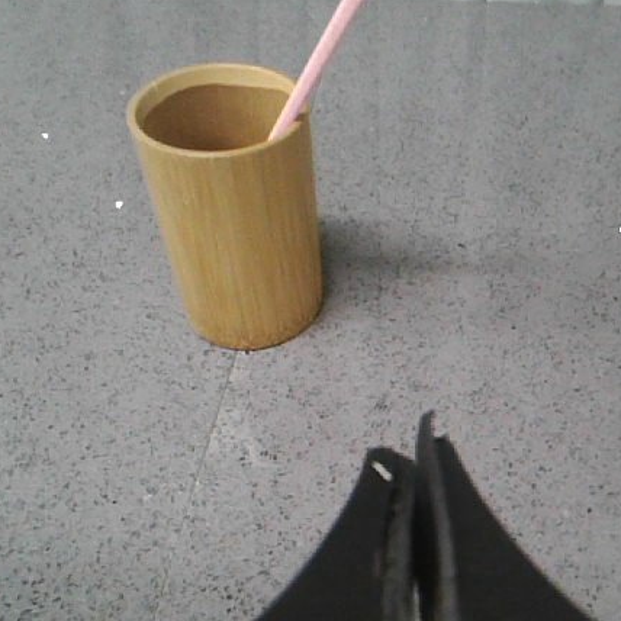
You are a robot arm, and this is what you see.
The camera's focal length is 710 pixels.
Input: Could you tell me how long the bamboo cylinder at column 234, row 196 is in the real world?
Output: Looks like 14.9 cm.
